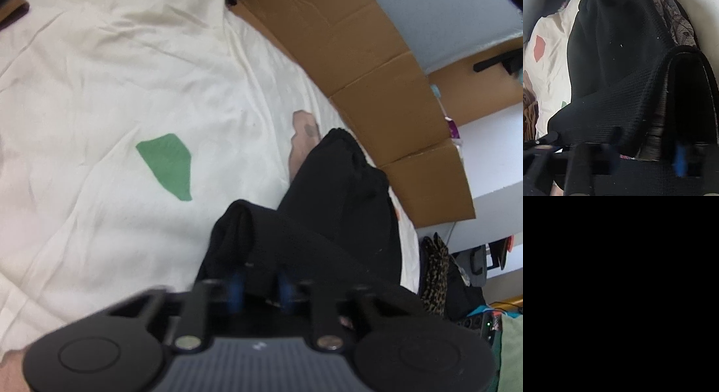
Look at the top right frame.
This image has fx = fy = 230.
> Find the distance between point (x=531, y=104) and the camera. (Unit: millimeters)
Roughly 739 millimeters
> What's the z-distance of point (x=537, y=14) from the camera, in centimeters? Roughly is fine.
Roughly 65 centimeters
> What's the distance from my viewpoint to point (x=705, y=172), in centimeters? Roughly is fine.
Roughly 7 centimeters
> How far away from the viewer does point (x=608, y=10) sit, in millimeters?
Roughly 255 millimeters
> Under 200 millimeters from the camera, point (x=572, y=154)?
Yes
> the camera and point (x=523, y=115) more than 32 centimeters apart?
Yes
